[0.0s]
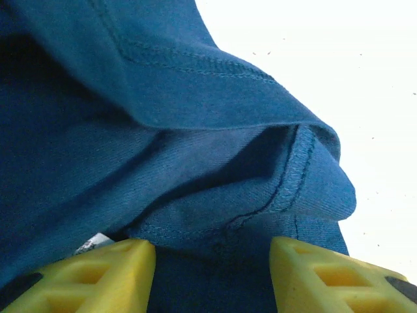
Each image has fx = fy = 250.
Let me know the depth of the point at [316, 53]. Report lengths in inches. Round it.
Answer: 5 inches
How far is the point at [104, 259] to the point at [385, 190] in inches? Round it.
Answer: 5 inches
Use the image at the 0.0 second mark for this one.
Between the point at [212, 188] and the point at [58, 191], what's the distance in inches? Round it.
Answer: 2 inches
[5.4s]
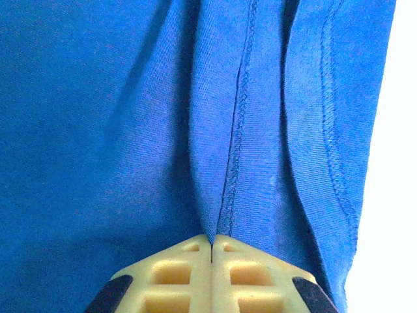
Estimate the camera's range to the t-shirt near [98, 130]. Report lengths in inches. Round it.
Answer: 4 inches
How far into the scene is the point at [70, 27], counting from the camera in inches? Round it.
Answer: 4 inches
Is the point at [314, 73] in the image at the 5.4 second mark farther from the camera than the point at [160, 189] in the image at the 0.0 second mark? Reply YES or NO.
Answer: YES
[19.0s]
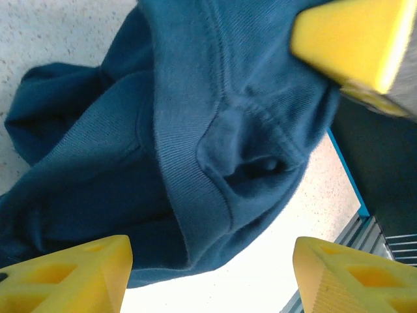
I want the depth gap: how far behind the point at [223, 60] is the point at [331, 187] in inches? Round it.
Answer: 19 inches
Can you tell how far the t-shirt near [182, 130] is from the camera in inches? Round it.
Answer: 4 inches
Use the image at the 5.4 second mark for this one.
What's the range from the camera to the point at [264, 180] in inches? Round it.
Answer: 4 inches
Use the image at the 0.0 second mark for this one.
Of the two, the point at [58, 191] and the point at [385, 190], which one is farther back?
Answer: The point at [385, 190]
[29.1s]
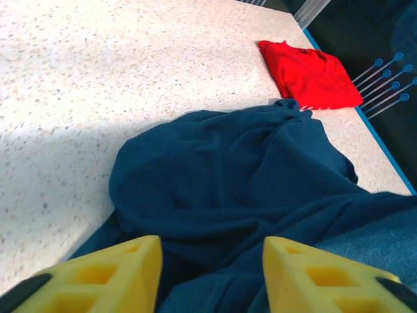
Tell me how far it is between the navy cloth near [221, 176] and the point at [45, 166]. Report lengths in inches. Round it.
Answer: 7 inches
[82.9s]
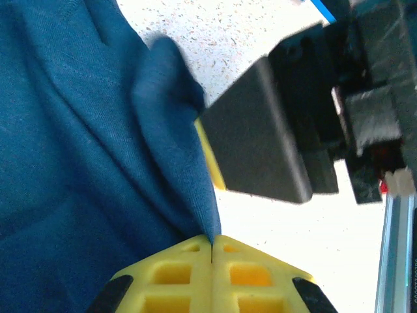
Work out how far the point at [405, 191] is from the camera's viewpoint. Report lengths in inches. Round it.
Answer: 3 inches
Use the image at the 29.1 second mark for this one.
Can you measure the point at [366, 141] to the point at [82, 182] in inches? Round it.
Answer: 24 inches
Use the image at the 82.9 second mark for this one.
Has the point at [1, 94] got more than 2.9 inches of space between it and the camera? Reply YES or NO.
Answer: YES
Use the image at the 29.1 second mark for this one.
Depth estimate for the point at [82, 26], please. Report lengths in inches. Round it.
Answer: 14 inches
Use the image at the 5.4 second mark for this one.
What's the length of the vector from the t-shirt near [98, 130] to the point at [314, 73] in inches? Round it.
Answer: 4 inches
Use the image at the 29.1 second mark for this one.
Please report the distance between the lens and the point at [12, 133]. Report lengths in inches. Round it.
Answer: 10 inches
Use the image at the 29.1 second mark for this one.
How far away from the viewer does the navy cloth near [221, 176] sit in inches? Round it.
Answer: 12 inches
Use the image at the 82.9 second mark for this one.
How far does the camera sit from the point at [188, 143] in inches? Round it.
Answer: 4 inches
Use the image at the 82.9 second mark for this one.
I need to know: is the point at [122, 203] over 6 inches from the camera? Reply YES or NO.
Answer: NO
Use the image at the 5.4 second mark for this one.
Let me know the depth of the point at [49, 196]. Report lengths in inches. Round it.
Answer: 4 inches
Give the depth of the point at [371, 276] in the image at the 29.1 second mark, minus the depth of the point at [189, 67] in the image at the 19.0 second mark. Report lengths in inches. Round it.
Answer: -1 inch
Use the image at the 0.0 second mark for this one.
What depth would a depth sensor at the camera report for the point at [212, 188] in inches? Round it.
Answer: 4 inches
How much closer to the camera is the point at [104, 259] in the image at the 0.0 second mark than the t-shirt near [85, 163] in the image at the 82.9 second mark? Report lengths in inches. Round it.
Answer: 2 inches
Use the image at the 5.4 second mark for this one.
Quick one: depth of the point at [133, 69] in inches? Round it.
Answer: 4 inches
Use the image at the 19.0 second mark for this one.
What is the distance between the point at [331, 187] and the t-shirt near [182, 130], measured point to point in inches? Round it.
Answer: 22 inches
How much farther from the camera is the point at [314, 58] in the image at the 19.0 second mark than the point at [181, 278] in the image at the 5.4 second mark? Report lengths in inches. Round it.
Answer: 1 inch
